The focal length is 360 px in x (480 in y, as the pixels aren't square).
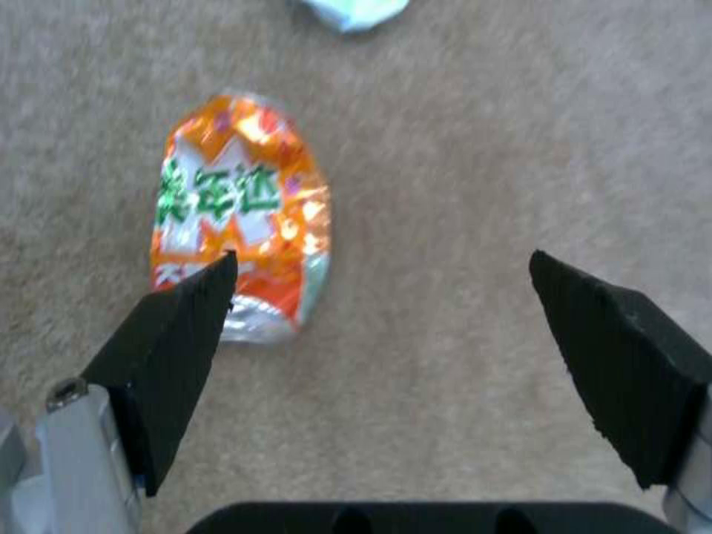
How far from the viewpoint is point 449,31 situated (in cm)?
37.1

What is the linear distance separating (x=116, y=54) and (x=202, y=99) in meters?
0.07

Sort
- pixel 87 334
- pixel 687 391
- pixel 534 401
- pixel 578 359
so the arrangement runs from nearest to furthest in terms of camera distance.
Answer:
pixel 687 391 < pixel 578 359 < pixel 87 334 < pixel 534 401

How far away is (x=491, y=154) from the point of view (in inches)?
14.24

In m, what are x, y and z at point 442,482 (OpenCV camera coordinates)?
(0.069, 0.134, 0.294)

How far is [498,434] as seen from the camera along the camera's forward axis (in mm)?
315

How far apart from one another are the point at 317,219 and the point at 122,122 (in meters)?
0.16

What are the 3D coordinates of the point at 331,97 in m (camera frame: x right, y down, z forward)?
(-0.023, -0.112, 0.319)

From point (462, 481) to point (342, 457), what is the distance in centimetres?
10.5

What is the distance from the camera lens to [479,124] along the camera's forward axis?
1.193 feet

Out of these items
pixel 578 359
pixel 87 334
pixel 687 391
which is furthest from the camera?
pixel 87 334

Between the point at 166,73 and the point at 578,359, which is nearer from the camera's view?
the point at 578,359

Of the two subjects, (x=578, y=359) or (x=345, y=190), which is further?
(x=345, y=190)

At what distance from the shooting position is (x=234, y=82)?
29.5 cm

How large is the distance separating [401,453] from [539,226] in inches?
8.73

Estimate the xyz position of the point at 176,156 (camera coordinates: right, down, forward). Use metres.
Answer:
(-0.123, -0.055, 0.241)

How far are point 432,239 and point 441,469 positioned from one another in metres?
0.15

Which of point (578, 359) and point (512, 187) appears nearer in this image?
point (578, 359)

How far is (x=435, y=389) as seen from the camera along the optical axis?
304 mm

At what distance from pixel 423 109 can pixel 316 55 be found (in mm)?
107

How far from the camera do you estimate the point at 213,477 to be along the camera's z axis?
24.6 cm

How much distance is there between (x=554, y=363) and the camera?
344 millimetres

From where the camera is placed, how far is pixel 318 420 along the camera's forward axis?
0.895ft
